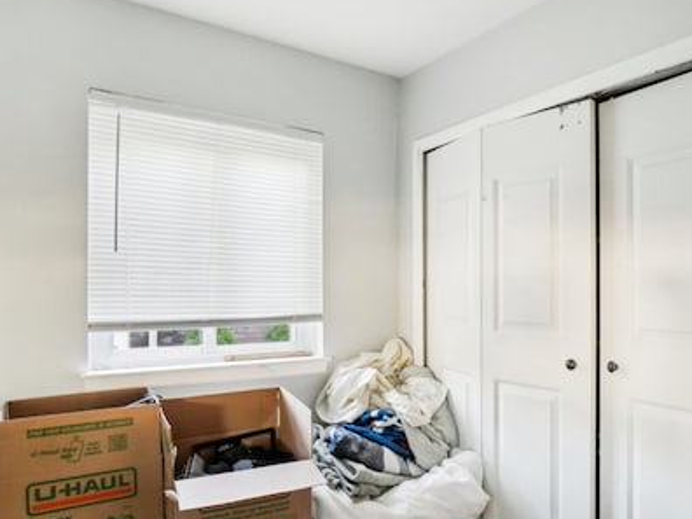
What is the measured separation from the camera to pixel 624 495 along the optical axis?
1623 millimetres

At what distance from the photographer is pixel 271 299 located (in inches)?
96.2

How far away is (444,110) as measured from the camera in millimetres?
2491

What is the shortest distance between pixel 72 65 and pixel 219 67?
531 mm

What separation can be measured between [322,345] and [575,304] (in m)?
1.21

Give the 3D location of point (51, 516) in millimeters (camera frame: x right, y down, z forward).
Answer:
(-800, 713, 1561)

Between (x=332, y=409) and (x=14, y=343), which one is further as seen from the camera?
(x=332, y=409)

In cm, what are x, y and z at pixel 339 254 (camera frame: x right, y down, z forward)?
(-2, -2, 262)

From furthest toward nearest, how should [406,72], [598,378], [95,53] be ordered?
[406,72] → [95,53] → [598,378]

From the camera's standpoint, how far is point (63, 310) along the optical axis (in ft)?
6.77

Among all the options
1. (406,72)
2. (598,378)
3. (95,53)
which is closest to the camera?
(598,378)

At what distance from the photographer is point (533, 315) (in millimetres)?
1969

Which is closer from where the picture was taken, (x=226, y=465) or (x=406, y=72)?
(x=226, y=465)

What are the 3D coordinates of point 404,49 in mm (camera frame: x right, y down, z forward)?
(278, -947, 2491)

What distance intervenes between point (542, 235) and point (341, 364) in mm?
1124

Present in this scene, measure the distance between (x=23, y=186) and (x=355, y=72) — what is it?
1490 millimetres

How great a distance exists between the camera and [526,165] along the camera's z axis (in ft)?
6.66

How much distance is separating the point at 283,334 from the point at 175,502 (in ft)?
3.47

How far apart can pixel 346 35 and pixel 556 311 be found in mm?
1472

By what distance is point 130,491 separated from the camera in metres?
1.64

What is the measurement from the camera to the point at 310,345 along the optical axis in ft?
8.49

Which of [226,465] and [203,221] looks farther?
[203,221]

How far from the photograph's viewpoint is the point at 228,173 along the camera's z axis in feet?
7.80
